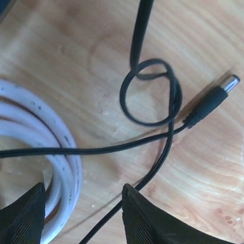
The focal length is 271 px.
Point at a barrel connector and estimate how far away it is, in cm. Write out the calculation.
Pixel: (214, 96)
Opposite edges: (185, 126), (236, 75)
Apparent span = sqrt((236 - 185)^2 + (126 - 75)^2) = 72 px
Real span ≈ 3.8 cm
Depth = focal length * real span / apparent span = 271 * 3.8 / 72 = 14.3 cm
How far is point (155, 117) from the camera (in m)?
0.15
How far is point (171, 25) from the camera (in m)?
0.12
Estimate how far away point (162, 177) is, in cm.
16.5
